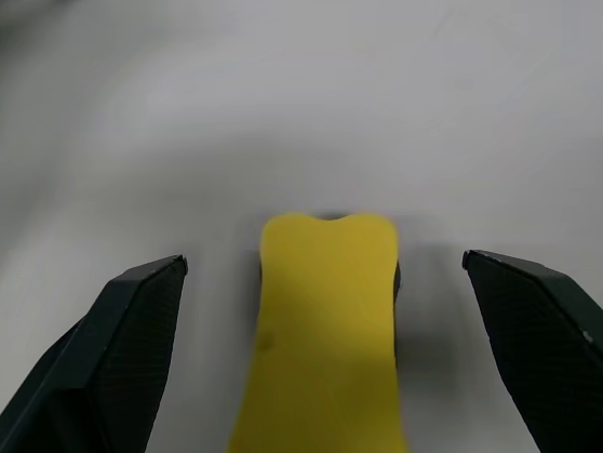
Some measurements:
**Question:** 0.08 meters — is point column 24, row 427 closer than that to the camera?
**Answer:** Yes.

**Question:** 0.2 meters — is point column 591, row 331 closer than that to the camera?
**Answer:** Yes.

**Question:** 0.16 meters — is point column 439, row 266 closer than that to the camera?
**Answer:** Yes.

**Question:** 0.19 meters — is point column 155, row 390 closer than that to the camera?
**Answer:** Yes.

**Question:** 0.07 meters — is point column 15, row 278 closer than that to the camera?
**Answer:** No.

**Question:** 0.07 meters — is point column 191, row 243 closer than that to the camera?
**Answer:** No.

